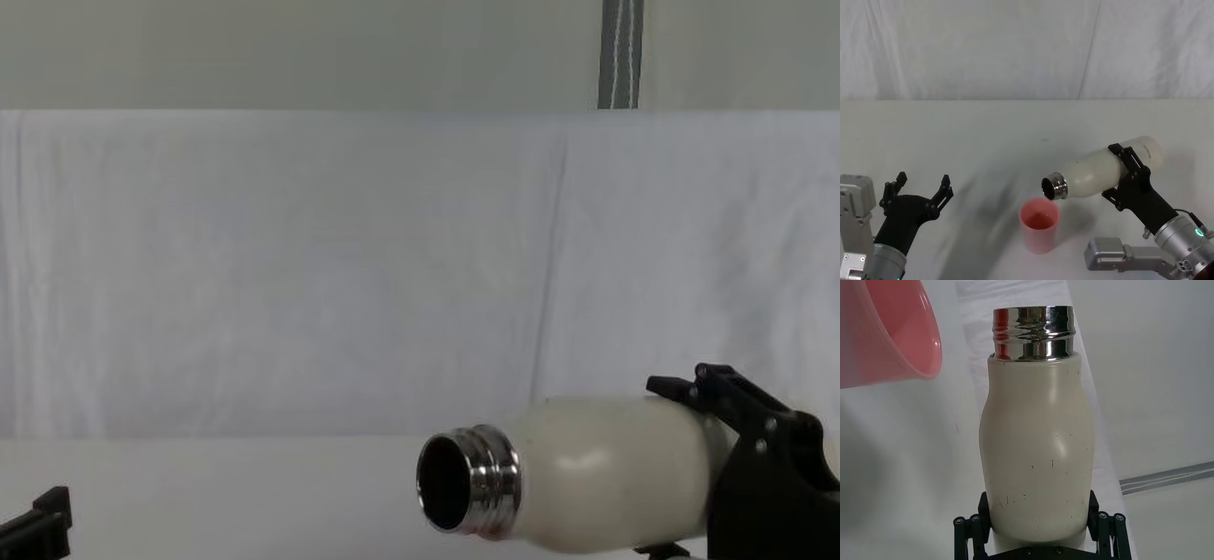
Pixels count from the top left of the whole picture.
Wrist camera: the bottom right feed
Operator: Distance of the thermos at pixel (1039, 454) from the lens (cm)? Digits only.
Robot: 11.7
Operator: How wide is the thermos at pixel (1039, 454), for grasping purposes (cm)? Digits only.
Robot: 6.5
